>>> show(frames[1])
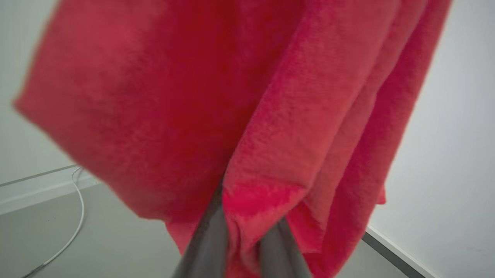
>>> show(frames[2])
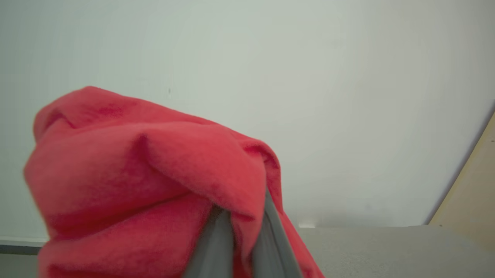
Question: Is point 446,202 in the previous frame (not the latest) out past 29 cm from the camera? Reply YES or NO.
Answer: YES

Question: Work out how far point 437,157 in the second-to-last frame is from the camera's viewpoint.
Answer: Around 44.5 cm

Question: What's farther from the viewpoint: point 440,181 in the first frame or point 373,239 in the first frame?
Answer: Point 373,239 in the first frame

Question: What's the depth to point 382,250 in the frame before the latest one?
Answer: Around 59.6 cm

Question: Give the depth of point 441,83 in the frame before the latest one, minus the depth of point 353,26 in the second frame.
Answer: -10.5 cm

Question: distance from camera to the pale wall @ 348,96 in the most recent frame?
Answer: Around 58.0 cm

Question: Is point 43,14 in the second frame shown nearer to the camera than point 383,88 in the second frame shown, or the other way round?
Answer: Point 43,14 in the second frame shown

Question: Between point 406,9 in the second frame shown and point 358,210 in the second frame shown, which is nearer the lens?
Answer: Point 406,9 in the second frame shown

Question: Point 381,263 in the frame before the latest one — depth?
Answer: Around 55.7 cm

